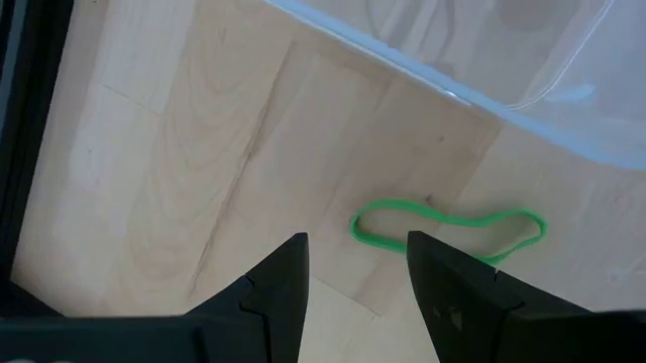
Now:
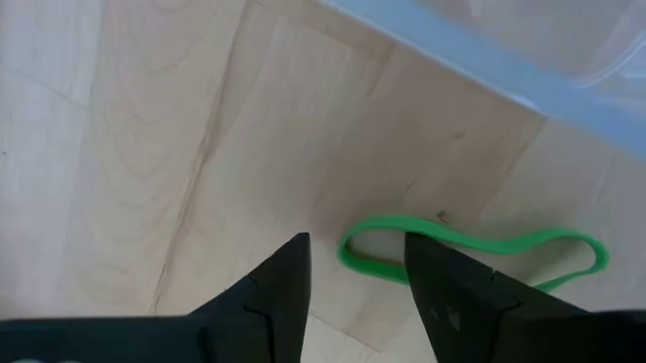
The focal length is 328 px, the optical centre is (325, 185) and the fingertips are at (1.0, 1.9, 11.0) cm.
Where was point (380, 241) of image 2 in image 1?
[383, 217]
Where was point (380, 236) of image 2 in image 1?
[383, 214]
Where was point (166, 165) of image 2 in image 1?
[217, 162]
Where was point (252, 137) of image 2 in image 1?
[287, 142]
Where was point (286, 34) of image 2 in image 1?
[318, 66]
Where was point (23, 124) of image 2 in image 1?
[108, 128]
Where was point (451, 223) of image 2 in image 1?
[436, 205]
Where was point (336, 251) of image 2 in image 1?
[348, 227]
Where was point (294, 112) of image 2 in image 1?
[319, 123]
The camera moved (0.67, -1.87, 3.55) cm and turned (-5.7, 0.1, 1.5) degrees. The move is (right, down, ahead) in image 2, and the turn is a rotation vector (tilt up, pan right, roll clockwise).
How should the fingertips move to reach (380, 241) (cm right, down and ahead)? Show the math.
In image 1: (383, 217)
Lens distortion: small
Without the rotation = (383, 217) rotated by (5.7, -0.1, -1.5) degrees = (383, 183)
Disparity in y = 183 - 241 = -58 px
Pixels from centre = 183 - 185 = -2 px
Depth = (focal length * move down - pixels from centre * move ahead) / disparity = (328 * (-1.87) - (-2) * 3.55) / (-58) = (-613.36 - (-7.1)) / (-58) = -606.26 / (-58) = 10.5 cm
Right of the camera = (x - centre x) * depth / focal length = (380 - 325) * 10.5 / 328 = 1.8 cm
Down from the camera = (y - centre y) * depth / focal length = (241 - 185) * 10.5 / 328 = 1.8 cm
Offset = (right, down, depth) - fingertips = (1.8, 1.8, 10.5) - (1.0, 1.9, 11.0) = (0.8, -0.1, -0.5) cm
Is that point where the fingertips would close? yes
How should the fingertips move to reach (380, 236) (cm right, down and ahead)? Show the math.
In image 1: (383, 214)
Lens distortion: small
Without the rotation = (383, 214) rotated by (5.7, -0.1, -1.5) degrees = (383, 180)
Disparity in y = 180 - 236 = -56 px
Pixels from centre = 180 - 185 = -5 px
Depth = (focal length * move down - pixels from centre * move ahead) / disparity = (328 * (-1.87) - (-5) * 3.55) / (-56) = (-613.36 - (-17.75)) / (-56) = -595.61 / (-56) = 10.6 cm
Right of the camera = (x - centre x) * depth / focal length = (380 - 325) * 10.6 / 328 = 1.8 cm
Down from the camera = (y - centre y) * depth / focal length = (236 - 185) * 10.6 / 328 = 1.6 cm
Offset = (right, down, depth) - fingertips = (1.8, 1.6, 10.6) - (1.0, 1.9, 11.0) = (0.8, -0.3, -0.4) cm
Is that point where the fingertips would close? yes
